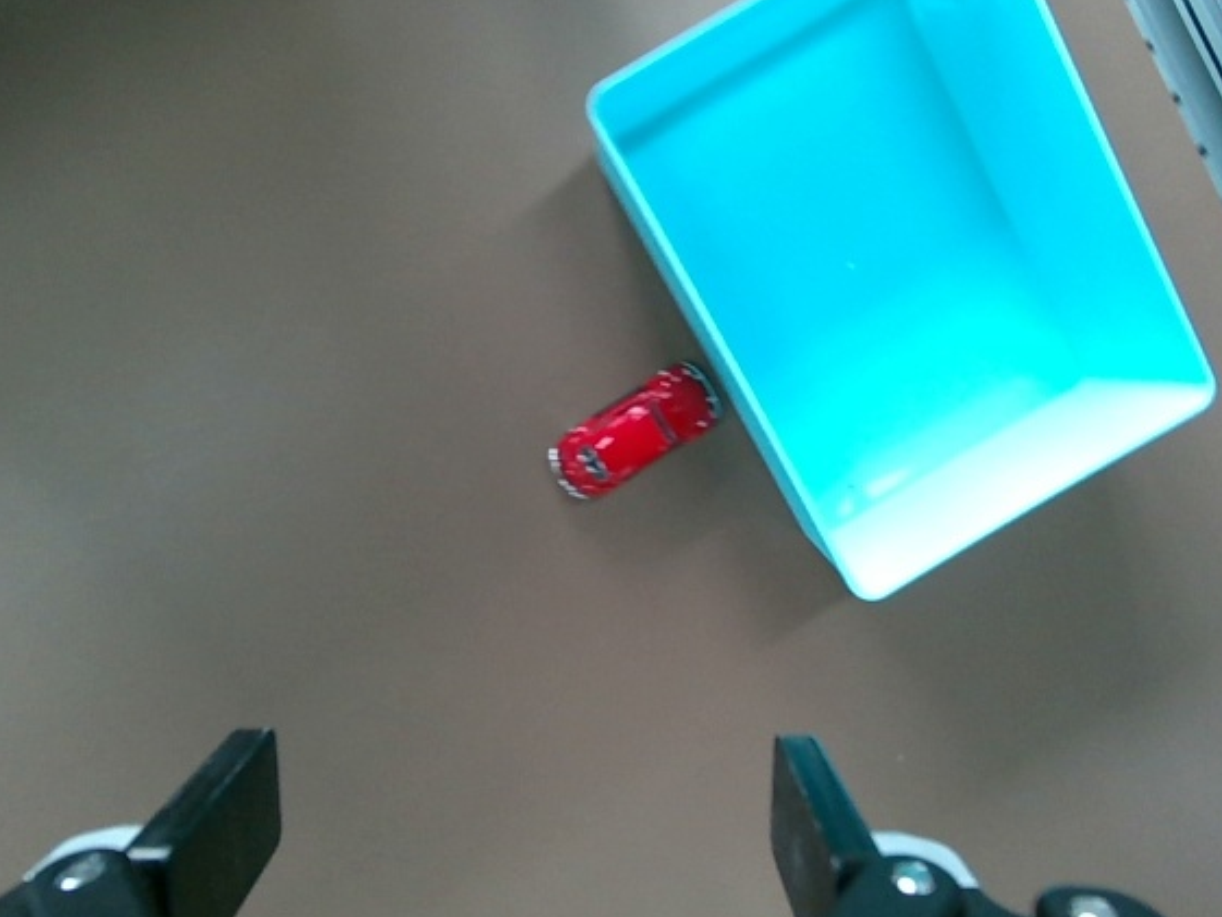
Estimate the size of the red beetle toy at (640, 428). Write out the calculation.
True size ≈ 11.7 cm
Edge pixels: (558, 479), (711, 384)
Apparent size = √((711 − 558)² + (479 − 384)²) = 180 px
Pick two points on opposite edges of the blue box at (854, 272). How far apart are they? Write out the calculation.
True size ≈ 24.7 cm
Edge pixels: (709, 354), (1105, 133)
Apparent size = √((1105 − 709)² + (354 − 133)²) = 453 px
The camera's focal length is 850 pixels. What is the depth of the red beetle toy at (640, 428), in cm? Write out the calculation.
Distance = focal length × true size / apparent size = 850 × 11.7 / 180 = 55.2 cm
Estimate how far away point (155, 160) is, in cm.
51.6
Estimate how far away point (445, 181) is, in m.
0.53
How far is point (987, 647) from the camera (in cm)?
59.9
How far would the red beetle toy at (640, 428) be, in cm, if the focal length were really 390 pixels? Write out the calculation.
Distance = focal length × true size / apparent size = 390 × 11.7 / 180 = 25.4 cm
